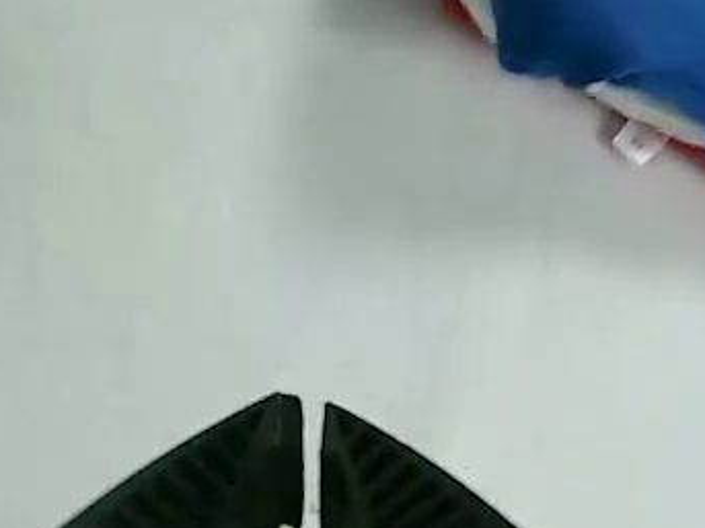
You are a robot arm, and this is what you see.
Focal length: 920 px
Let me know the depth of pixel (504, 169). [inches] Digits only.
12.0
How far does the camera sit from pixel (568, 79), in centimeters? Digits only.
22.9
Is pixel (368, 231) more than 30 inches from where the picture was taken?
Nope
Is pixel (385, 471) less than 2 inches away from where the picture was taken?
Nope
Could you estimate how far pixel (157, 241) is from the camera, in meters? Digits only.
0.285
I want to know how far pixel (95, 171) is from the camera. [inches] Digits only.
11.2
